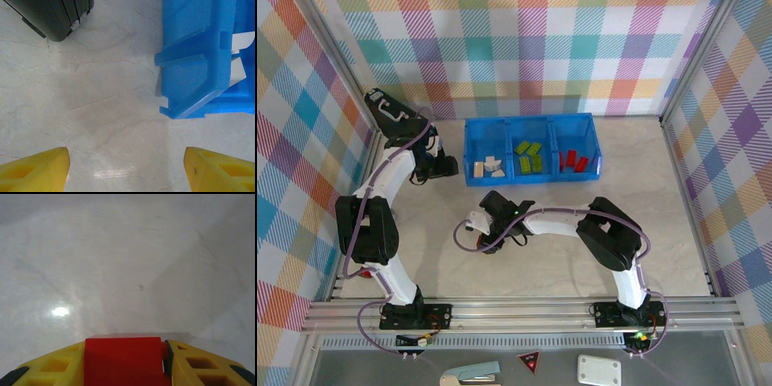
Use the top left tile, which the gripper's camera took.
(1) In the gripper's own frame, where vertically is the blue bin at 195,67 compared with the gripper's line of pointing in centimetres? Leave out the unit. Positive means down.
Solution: -3.7
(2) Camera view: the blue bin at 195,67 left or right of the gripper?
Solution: right
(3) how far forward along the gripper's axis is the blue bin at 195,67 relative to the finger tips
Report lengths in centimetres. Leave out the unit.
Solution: 5.7
